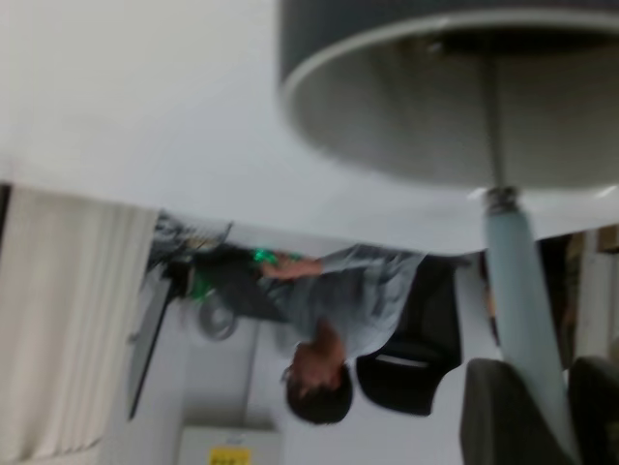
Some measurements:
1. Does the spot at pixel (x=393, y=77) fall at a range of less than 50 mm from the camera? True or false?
False
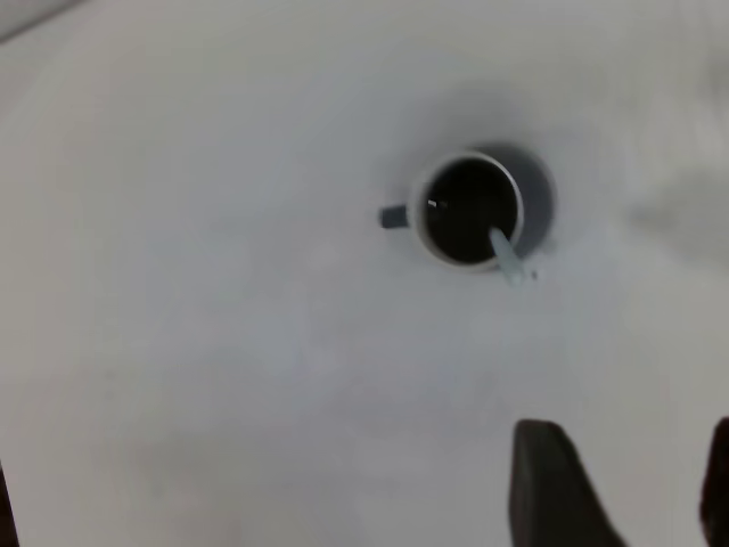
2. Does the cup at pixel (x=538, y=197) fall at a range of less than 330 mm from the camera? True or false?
False
